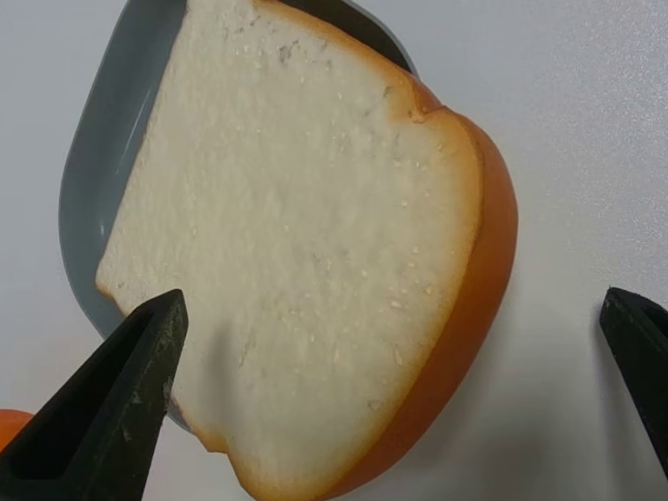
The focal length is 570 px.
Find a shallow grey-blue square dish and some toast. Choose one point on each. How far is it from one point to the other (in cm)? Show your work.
Shallow grey-blue square dish: at (91, 186), depth ≈ 20.8 cm
Toast: at (298, 246), depth ≈ 13.1 cm
Difference in the image plane ≈ 8.8 cm
Depth difference = 20.8 − 13.1 = 7.7 cm
Total distance = √(difference in the image plane² + depth difference²) = √(8.8² + 7.7²) = 11.7 cm
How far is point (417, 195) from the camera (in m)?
0.11
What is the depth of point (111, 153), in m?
0.20
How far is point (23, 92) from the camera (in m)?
0.27
